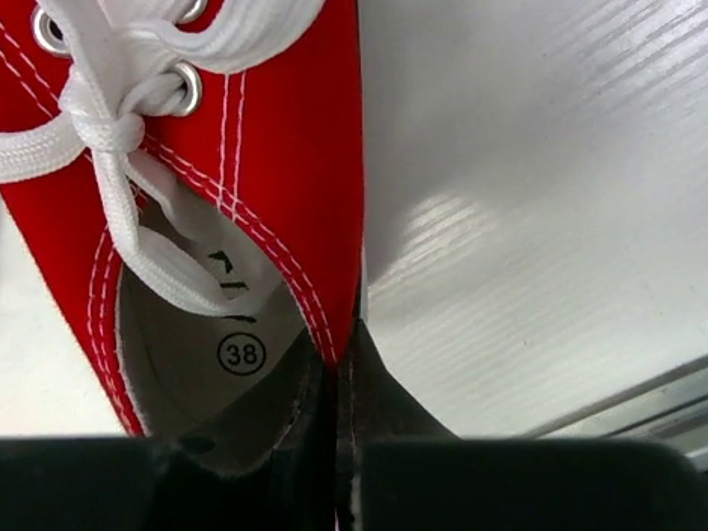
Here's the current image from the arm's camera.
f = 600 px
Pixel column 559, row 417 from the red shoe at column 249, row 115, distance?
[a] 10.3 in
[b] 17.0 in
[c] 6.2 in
c

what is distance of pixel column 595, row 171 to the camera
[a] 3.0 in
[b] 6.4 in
b

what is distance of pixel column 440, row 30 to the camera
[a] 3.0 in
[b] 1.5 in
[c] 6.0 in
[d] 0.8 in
c

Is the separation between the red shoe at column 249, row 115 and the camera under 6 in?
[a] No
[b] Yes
b

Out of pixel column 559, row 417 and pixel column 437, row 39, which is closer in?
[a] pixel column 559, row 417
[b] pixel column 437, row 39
b

